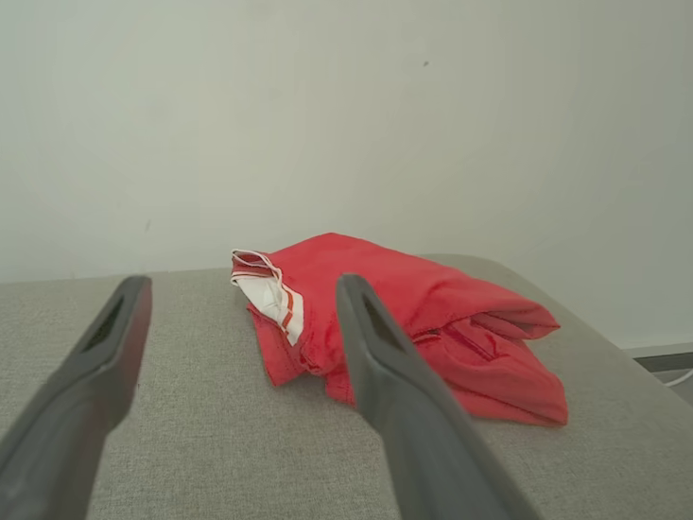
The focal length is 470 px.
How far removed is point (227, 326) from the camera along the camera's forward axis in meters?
0.376

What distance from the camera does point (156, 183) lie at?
0.570 m

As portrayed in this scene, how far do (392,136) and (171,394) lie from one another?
1.483ft

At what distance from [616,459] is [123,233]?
555mm

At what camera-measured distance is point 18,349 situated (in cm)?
32.2

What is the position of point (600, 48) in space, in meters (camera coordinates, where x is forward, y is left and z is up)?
(0.659, -0.329, 0.277)

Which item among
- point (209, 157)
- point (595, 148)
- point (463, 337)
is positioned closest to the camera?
point (463, 337)

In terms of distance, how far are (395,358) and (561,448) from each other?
0.280 m

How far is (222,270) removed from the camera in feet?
1.528

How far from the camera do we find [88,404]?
0.072 metres

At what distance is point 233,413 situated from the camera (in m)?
0.294

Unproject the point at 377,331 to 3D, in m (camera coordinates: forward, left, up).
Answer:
(0.090, -0.005, -0.013)

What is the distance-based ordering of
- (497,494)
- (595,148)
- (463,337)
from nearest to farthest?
(497,494) → (463,337) → (595,148)

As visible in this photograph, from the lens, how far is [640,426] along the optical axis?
343 mm

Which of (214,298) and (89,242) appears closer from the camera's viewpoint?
(214,298)

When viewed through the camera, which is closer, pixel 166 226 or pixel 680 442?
pixel 680 442

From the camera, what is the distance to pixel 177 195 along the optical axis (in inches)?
23.00

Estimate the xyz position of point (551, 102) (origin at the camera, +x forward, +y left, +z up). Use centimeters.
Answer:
(67.3, -27.1, 21.2)

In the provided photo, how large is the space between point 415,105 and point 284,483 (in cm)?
50.1

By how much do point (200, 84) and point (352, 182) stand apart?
0.772 feet

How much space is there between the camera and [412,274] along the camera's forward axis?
1.109 ft

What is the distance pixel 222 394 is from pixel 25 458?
0.256m

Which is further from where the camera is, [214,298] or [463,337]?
[214,298]
